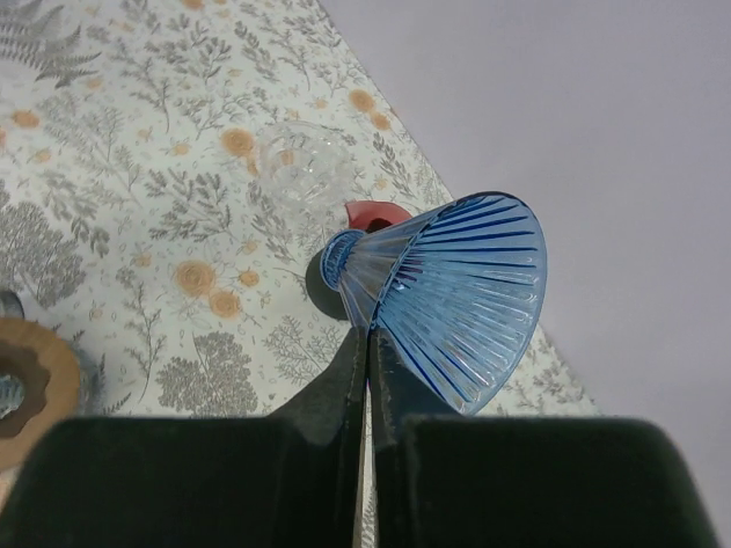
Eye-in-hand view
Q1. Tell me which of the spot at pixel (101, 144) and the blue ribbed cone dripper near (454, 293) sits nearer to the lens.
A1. blue ribbed cone dripper near (454, 293)

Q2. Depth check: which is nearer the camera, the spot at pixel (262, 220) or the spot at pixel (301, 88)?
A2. spot at pixel (262, 220)

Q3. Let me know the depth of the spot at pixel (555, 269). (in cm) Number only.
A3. 57

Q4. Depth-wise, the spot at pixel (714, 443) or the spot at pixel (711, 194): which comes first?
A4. spot at pixel (711, 194)

